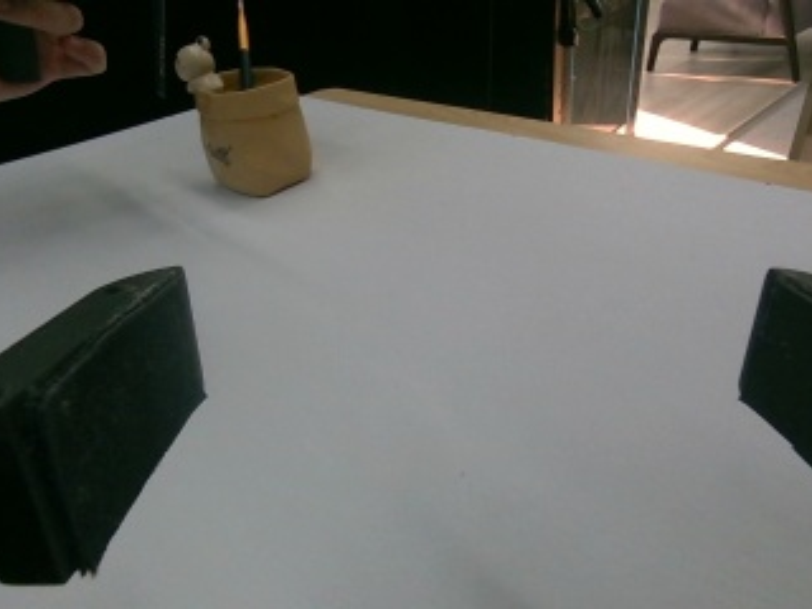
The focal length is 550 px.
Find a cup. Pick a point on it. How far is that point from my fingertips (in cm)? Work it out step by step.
Where the fingertips would meet: at (484, 336), depth ≈ 11.2 cm
Cup: at (257, 133), depth ≈ 38.4 cm
Ahead = object depth − fingertip depth = 38.4 − 11.2 = 27.2 cm
Right of the fingertips ≈ -13.6 cm
Down from the fingertips ≈ -12.6 cm
Distance = √(ahead² + right² + down²) = √(27.2² + (-13.6)² + (-12.6)²) = 32.9 cm
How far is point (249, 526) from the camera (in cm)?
17.9
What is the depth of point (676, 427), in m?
0.192
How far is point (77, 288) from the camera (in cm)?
32.3
